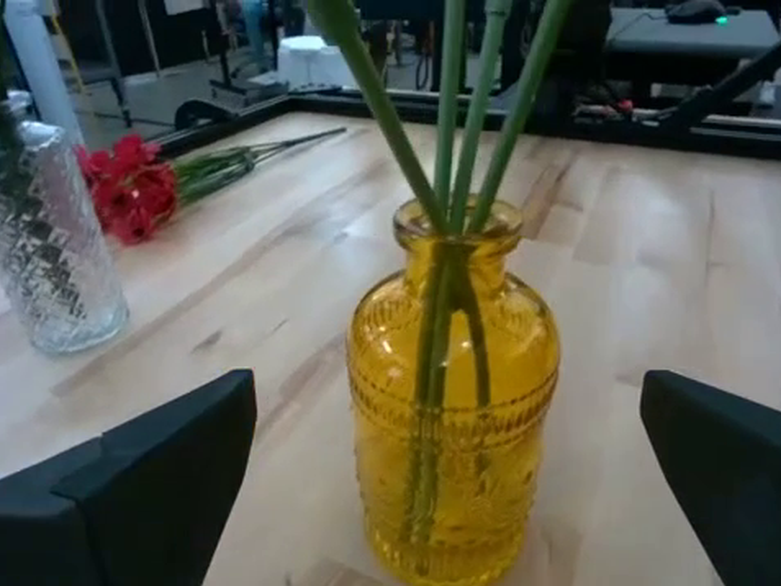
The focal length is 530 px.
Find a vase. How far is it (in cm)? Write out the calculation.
Pixel: (449, 436)
Opposite edges: (352, 394), (550, 394)
Size in the image = 550 - 352 = 198 px
Real size ~ 5.5 cm
Distance = focal length * real size / size in the image = 530 * 5.5 / 198 = 14.7 cm
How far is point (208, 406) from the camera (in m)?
0.086
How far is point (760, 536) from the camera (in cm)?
7.6
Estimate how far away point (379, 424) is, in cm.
14.7
